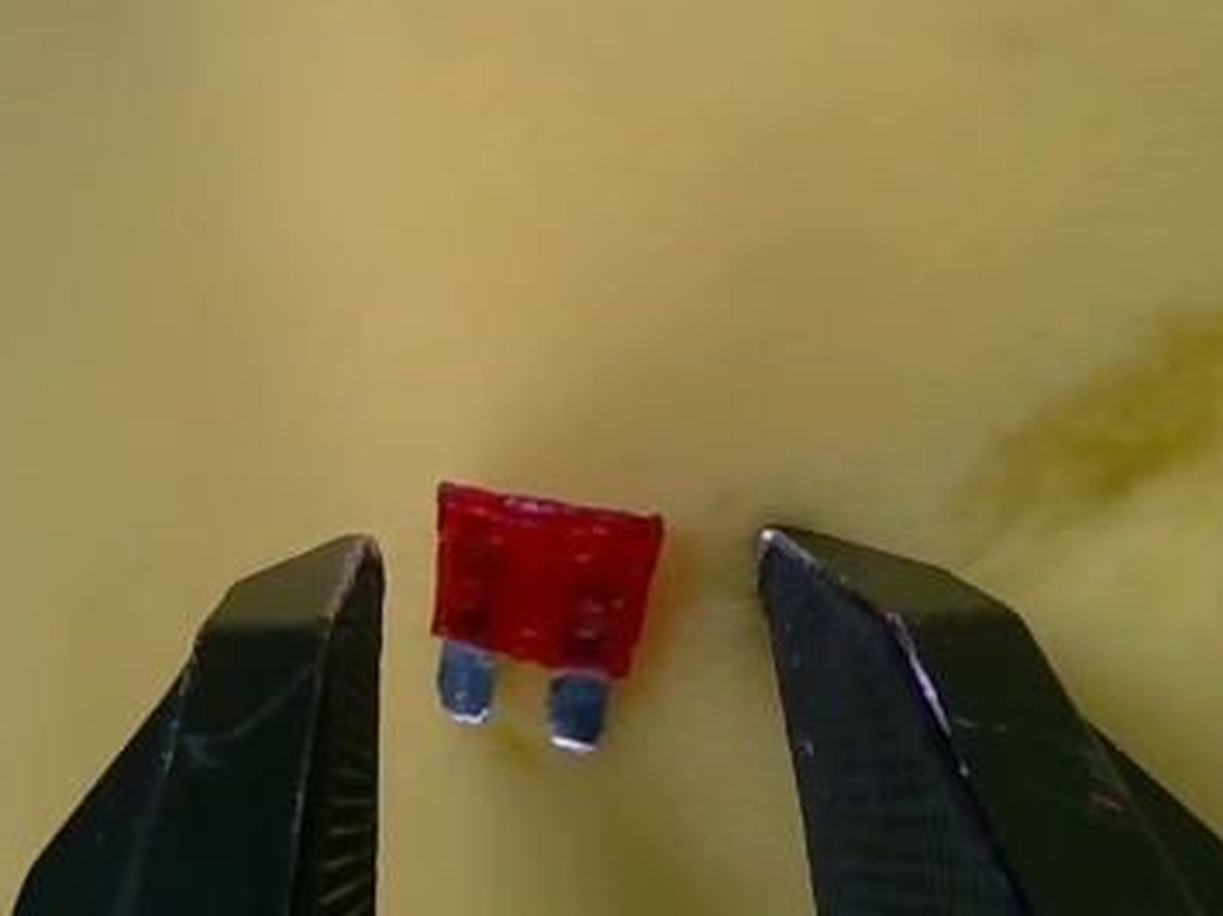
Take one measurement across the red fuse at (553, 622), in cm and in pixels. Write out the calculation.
Physical size ≈ 1.5 cm
Edge pixels: (434, 604), (638, 636)
Size in the image = √((638 − 434)² + (636 − 604)²) = 206 px
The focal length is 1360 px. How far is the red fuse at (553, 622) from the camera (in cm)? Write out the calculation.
Depth = focal length × physical size / size in the image = 1360 × 1.5 / 206 = 9.9 cm
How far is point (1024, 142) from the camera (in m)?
0.09
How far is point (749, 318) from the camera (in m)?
0.10
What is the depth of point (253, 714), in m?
0.07
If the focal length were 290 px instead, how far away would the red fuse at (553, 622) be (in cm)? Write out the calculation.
Depth = focal length × physical size / size in the image = 290 × 1.5 / 206 = 2.1 cm
